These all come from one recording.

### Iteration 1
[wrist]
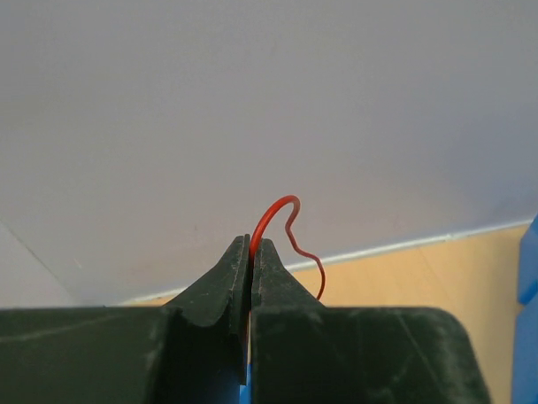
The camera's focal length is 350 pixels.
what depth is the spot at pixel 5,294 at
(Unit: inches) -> 15.3 inches
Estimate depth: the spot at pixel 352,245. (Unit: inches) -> 22.4 inches
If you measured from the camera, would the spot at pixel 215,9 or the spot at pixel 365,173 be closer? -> the spot at pixel 215,9
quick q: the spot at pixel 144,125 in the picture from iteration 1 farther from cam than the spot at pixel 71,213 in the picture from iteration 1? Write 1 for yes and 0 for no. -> 0

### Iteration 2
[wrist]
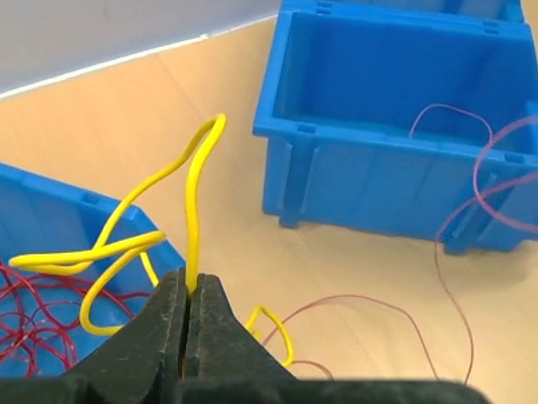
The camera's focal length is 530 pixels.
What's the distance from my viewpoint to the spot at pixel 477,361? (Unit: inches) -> 15.1 inches
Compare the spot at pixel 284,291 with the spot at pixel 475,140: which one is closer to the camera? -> the spot at pixel 284,291
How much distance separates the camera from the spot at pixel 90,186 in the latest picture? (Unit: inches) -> 17.8 inches
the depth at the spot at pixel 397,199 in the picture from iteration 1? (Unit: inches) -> 19.9 inches
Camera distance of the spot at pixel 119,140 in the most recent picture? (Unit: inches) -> 19.3 inches
